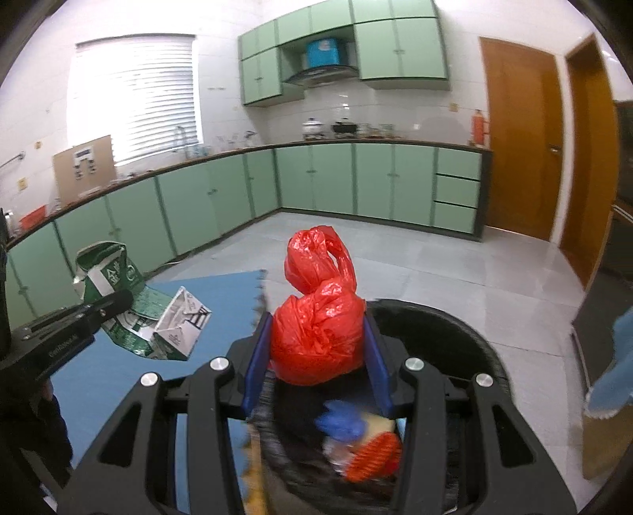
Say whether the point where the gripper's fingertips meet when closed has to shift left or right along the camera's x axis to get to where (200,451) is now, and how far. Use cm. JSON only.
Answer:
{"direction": "left", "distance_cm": 3.0}

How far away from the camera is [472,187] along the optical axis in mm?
1544

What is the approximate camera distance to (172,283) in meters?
0.535

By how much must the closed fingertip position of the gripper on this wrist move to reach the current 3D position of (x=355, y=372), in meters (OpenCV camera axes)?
(0.064, 0.166, 0.268)

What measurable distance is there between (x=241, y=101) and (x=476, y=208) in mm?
2767

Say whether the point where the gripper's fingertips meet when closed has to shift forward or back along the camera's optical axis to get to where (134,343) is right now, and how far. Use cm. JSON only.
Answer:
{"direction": "forward", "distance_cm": 2.1}

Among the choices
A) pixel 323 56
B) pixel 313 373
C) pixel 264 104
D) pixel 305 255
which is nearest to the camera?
pixel 313 373

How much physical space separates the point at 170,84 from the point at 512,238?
3.629 m

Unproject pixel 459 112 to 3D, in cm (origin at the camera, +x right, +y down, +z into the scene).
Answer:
(132.2, -138.0, 168.6)

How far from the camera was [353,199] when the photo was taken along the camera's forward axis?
217.6cm

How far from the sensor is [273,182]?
8.242 ft

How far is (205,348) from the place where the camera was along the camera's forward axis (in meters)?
0.348

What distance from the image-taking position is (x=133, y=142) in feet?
4.992

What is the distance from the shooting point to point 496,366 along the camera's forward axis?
0.241 m

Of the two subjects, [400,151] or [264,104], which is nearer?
[400,151]

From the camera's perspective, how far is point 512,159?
1.587 meters

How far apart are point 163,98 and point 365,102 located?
2.067 meters

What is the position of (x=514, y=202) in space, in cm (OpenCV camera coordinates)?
(191.2, -55.6, 174.3)

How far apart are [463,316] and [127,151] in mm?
2757

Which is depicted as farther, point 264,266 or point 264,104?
point 264,104

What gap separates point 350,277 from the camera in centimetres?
13.8

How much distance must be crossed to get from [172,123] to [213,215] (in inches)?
43.24

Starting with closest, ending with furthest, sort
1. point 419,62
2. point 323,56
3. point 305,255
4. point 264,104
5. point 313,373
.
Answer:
point 313,373 < point 305,255 < point 419,62 < point 323,56 < point 264,104

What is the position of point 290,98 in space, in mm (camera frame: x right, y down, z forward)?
(-325, -1867, 2362)

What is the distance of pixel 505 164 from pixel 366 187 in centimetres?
142.5

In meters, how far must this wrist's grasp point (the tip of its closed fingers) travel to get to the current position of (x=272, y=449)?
0.179

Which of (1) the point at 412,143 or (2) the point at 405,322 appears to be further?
(1) the point at 412,143
